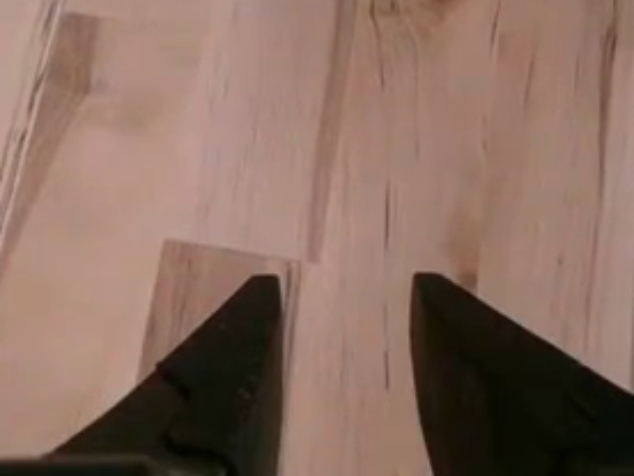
Would you say pixel (90,244) sits under 9 cm away from the camera?
No.
Would you say pixel (21,185) sits under 10 cm away from the camera?
No.
Would you say pixel (393,297) sits under 10 cm away from the camera?
No.
Would you say pixel (481,51) sits under 30 cm away from the camera?
Yes.
Would you say pixel (28,86) sits under 9 cm away from the camera?
No.
Would you say pixel (513,136) sits under 50 cm away from the camera?
Yes.
Does pixel (212,49) fall at a range of less than 10 cm from the camera?
No.
